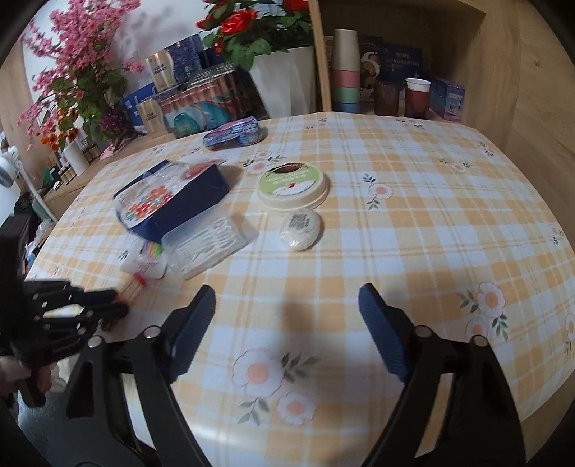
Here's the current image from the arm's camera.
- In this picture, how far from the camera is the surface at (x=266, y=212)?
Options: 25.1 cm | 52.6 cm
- 25.1 cm
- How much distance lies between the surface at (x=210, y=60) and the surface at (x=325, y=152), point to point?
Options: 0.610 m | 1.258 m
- 0.610 m
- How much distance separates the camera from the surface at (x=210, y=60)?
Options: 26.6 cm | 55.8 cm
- 55.8 cm
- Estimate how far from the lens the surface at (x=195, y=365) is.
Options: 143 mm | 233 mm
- 143 mm
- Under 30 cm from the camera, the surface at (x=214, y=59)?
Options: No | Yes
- No
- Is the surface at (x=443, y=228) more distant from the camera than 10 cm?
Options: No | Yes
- Yes
